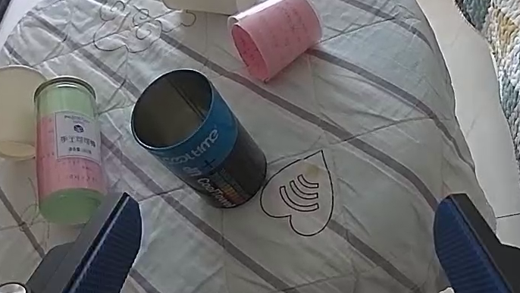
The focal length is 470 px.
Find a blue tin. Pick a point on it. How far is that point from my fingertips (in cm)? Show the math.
Where the fingertips would meet: at (289, 209), depth ≈ 12.9 cm
Blue tin: at (197, 141), depth ≈ 30.0 cm
Ahead = object depth - fingertip depth = 30.0 - 12.9 = 17.1 cm
Right of the fingertips ≈ -5.8 cm
Down from the fingertips ≈ 0.3 cm
Straight-line distance = sqrt(ahead^2 + right^2 + down^2) = sqrt(17.1^2 + (-5.8)^2 + 0.3^2) = 18.1 cm
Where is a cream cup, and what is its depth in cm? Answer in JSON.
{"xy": [11, 112], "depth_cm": 43.8}
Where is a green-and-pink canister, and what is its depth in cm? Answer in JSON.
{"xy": [70, 152], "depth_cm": 38.0}
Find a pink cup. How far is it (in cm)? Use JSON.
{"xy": [273, 35], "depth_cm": 40.2}
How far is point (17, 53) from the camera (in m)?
0.571
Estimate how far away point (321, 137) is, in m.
0.391
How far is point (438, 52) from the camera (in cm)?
43.7
